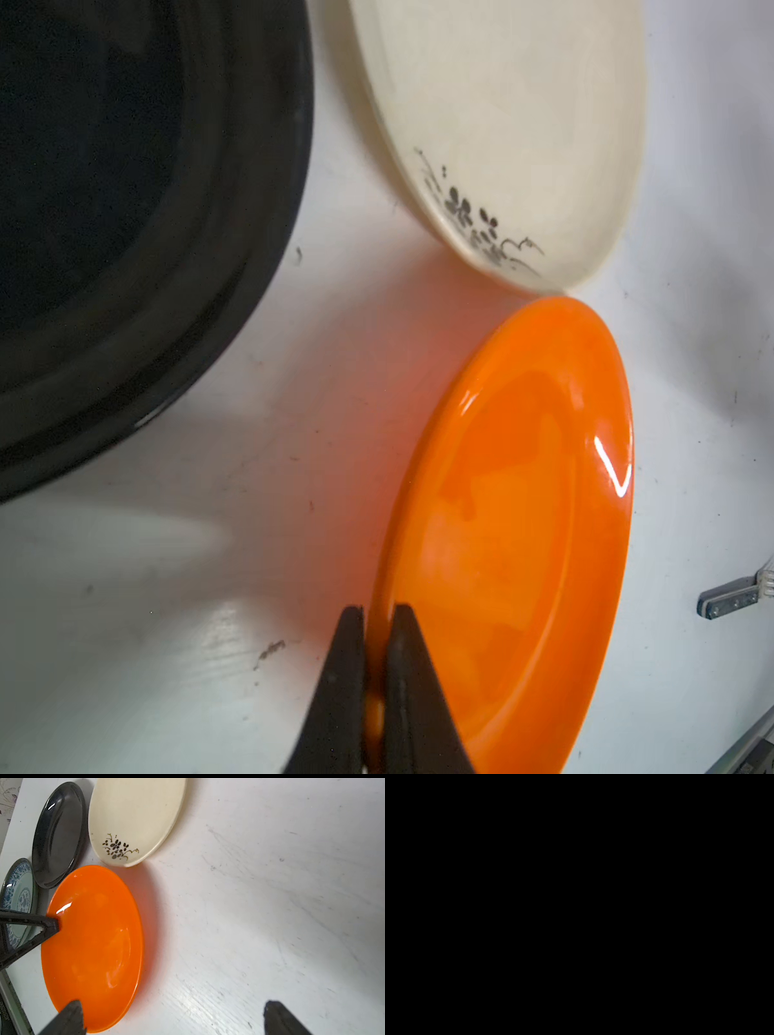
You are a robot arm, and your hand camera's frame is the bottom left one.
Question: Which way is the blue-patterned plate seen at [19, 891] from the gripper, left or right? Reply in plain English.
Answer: Horizontally, the blue-patterned plate seen at [19, 891] is offset from the gripper to the left.

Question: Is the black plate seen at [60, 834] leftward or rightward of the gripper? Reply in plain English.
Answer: With the gripper as reference, the black plate seen at [60, 834] sits to the left.

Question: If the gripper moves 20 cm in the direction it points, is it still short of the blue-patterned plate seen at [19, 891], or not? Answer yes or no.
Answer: yes

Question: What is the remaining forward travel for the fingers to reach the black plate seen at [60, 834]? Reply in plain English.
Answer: Projected onto the approach axis, the distance from the fingertips to the black plate seen at [60, 834] comes to 30.2 cm.

